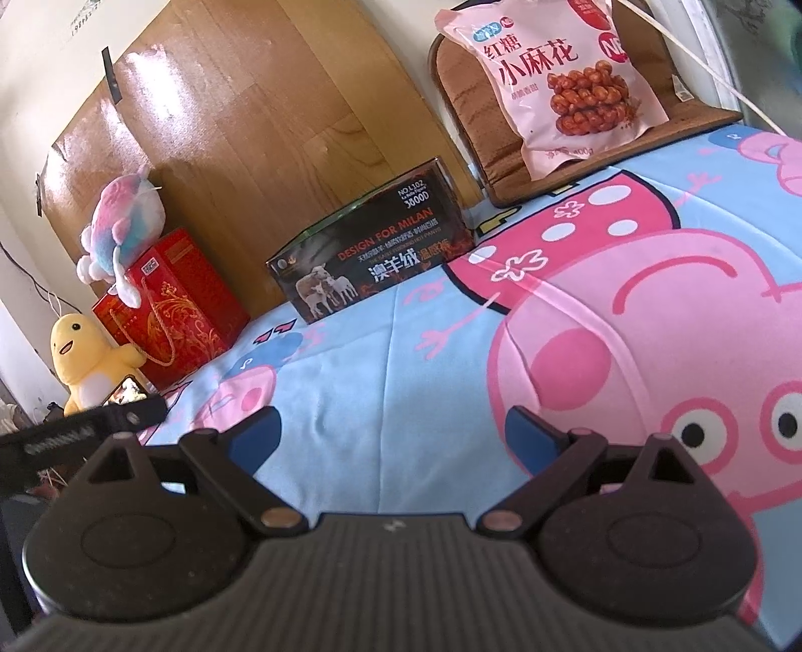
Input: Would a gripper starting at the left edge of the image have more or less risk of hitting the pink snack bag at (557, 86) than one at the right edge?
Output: less
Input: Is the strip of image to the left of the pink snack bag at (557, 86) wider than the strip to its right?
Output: yes
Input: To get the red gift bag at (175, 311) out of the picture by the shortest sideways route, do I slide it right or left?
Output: left
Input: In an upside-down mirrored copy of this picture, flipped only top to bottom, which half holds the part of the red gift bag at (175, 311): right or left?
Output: left
